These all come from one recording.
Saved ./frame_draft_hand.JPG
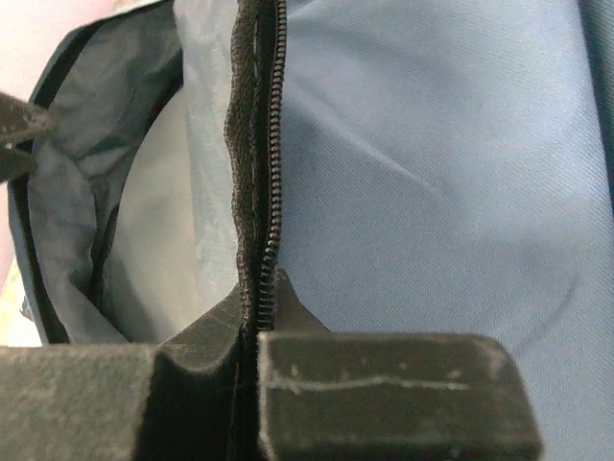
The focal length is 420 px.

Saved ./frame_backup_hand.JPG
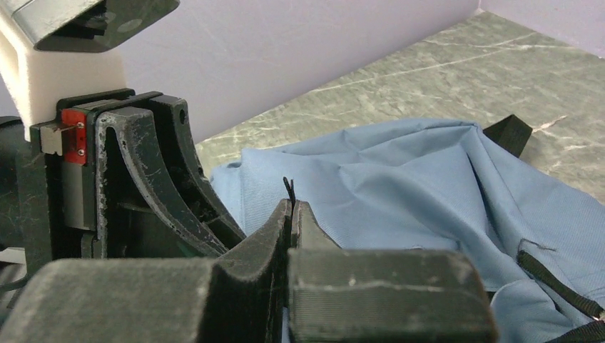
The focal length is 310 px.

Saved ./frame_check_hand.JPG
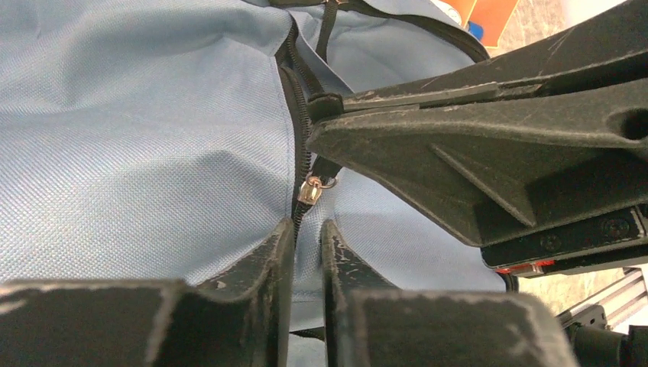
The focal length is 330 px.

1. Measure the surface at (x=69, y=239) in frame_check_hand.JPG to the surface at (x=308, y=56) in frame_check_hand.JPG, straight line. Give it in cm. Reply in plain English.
It comes to 16.5 cm.
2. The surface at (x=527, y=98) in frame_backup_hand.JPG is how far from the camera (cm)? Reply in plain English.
Estimated at 41.7 cm.
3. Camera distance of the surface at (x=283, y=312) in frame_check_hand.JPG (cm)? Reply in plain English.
I'd estimate 9.8 cm.
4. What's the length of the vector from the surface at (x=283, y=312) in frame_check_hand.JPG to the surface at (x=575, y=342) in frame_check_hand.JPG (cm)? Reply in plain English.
About 55.3 cm apart.
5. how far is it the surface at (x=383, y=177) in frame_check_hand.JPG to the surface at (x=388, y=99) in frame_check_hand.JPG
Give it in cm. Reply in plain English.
2.8 cm or so.
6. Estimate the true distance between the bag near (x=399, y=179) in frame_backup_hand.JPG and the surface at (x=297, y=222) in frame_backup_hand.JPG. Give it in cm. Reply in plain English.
Estimated: 16.9 cm.
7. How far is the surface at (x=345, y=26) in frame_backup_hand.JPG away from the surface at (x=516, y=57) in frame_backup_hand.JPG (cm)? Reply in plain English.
Estimated: 27.5 cm.
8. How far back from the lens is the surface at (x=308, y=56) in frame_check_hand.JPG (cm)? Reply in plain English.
Estimated at 21.4 cm.
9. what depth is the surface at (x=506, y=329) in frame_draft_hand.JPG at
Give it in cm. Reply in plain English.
The surface at (x=506, y=329) in frame_draft_hand.JPG sits about 15.1 cm away.
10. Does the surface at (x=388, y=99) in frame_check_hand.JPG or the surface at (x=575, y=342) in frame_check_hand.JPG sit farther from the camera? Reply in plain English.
The surface at (x=575, y=342) in frame_check_hand.JPG.
